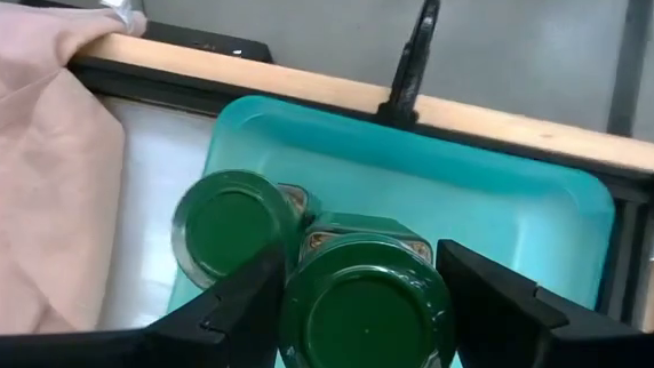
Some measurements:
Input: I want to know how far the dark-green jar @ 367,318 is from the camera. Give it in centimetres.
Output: 7.9 centimetres.
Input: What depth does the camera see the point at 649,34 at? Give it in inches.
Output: 44.1 inches.
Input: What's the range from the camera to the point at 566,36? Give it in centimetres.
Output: 112.7 centimetres.
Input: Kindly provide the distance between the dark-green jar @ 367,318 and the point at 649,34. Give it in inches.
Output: 59.0 inches.
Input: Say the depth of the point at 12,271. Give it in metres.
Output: 0.224 metres.
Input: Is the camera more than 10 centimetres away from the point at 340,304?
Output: No.
